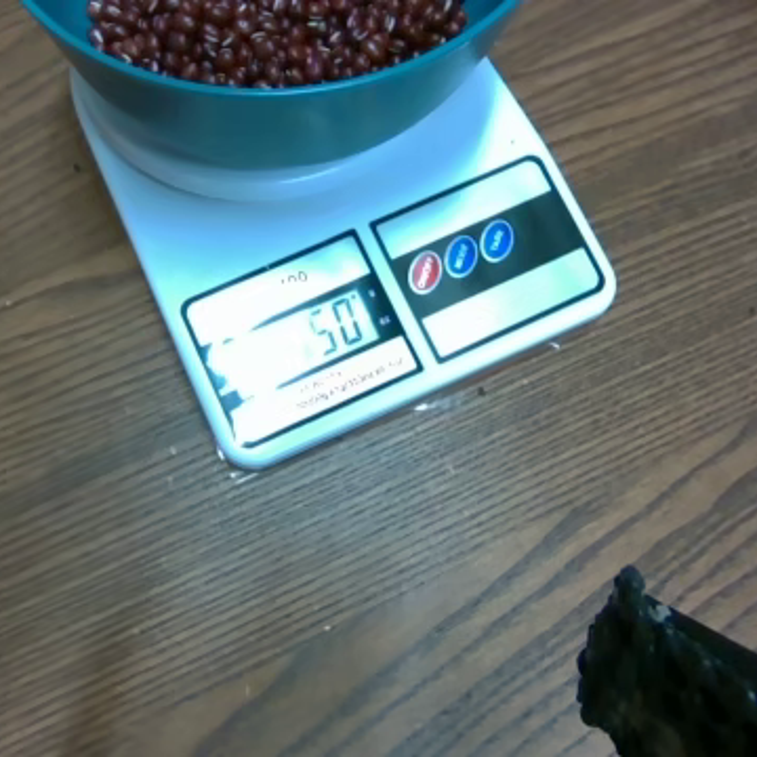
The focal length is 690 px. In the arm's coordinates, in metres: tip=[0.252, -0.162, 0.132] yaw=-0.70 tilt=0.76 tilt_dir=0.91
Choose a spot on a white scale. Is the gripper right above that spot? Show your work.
White scale: at (356, 276)
Where the gripper would land: (287, 608)
Error right in the image ≈ 0.024 m
Error up in the image ≈ 0.112 m
Image right, in the arm's axes = (cos(yaw), sin(yaw)) = (cos(-0.70), sin(-0.70)) = (0.765, -0.644)
Image up, in the arm's axes = (-sin(yaw), cos(yaw)) = (0.644, 0.765)
Move = error right * image right + error up * image up = 0.024 * (0.765, -0.644) + 0.112 * (0.644, 0.765) = (0.090, 0.070) m
New position = tip + move = (0.252, -0.162) + (0.090, 0.070) = (0.342, -0.092) m
Distance to move = sqrt(0.090^2 + 0.070^2) = 0.114 m
Lined up (within 0.02 m)? 0.114 >= 0.02, so no
